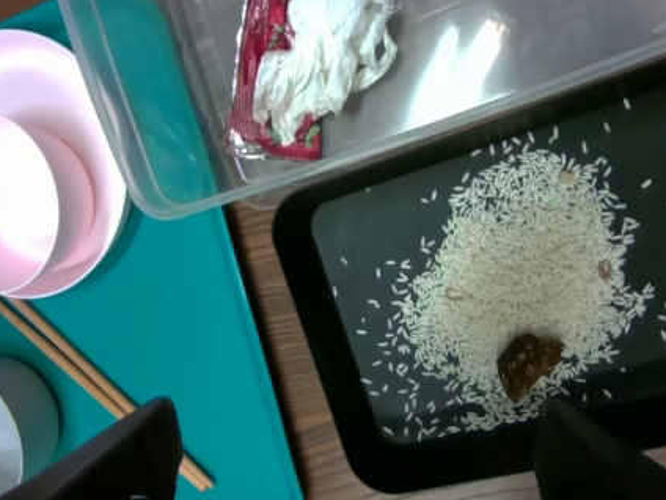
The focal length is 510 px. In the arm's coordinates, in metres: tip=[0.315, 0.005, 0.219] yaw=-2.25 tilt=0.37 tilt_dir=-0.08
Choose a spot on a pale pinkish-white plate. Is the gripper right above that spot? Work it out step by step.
Pale pinkish-white plate: pixel (8, 71)
Going straight down, the gripper lands at: (435, 250)
Error right in the image ~ -0.308 m
Error up in the image ~ 0.119 m
Image right, in the arm's axes = (cos(yaw), sin(yaw)) = (cos(-2.25), sin(-2.25)) = (-0.628, -0.778)
Image up, in the arm's axes = (-sin(yaw), cos(yaw)) = (0.778, -0.628)
Move = error right * image right + error up * image up = -0.308 * (-0.628, -0.778) + 0.119 * (0.778, -0.628) = (0.286, 0.165) m
Goal = tip + move = (0.315, 0.005) + (0.286, 0.165) = (0.601, 0.170) m
Length of the move = sqrt(0.286**2 + 0.165**2) = 0.330 m
Lined up (within 0.02 m)? 0.330 >= 0.02, so no
